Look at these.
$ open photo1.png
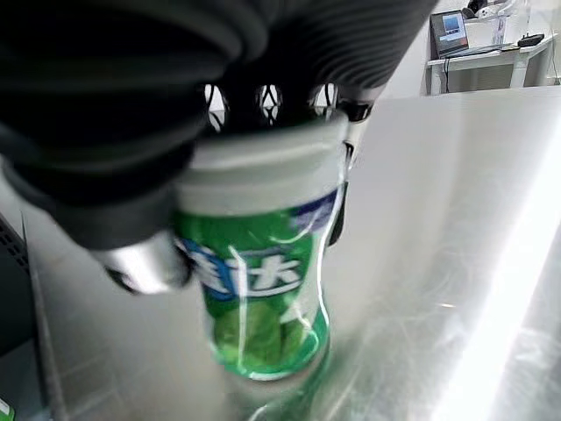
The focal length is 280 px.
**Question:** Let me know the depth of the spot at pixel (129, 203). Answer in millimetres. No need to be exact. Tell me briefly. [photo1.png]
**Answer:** Roughly 61 mm from the viewpoint.

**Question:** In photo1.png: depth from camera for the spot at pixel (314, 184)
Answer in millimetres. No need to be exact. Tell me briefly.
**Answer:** I'd say 80 mm.

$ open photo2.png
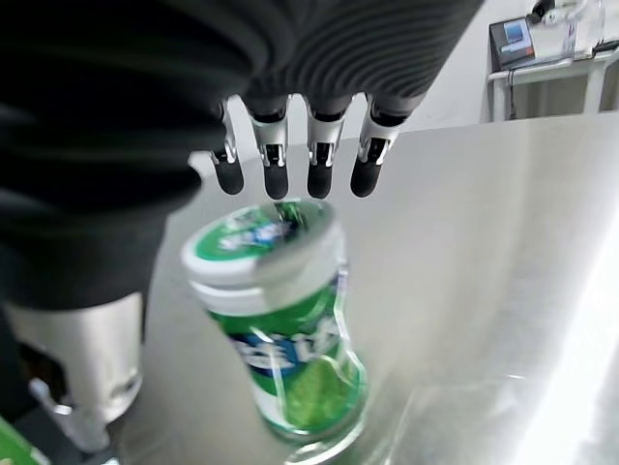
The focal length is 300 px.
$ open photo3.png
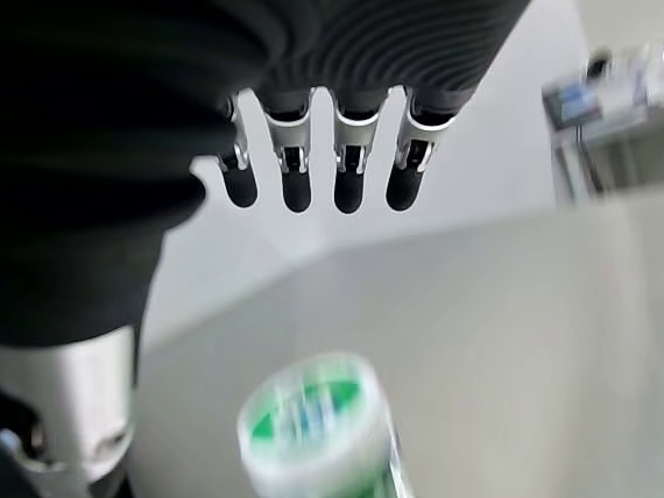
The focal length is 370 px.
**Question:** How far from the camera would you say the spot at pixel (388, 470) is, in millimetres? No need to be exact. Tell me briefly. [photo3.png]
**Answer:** The camera is 126 mm from the spot at pixel (388, 470).

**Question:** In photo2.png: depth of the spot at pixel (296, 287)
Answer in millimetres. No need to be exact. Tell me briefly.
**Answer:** 100 mm or so.

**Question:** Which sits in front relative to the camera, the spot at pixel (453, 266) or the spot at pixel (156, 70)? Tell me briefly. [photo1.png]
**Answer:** It looks like the spot at pixel (156, 70) is nearer.

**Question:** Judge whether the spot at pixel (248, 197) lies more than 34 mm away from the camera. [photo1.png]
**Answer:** yes

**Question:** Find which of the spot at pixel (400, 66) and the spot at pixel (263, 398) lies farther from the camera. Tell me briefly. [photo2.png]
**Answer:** The spot at pixel (263, 398), it's more distant.

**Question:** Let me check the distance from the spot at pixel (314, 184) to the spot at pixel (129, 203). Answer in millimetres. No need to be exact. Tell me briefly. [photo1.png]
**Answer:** Somewhere around 48 mm.

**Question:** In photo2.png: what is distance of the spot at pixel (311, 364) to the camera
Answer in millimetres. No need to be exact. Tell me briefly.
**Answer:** Estimated at 121 mm.

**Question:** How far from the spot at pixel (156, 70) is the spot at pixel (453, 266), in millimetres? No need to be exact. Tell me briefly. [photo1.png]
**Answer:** Straight line: 199 mm.

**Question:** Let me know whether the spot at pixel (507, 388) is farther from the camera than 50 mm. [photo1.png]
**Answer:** yes

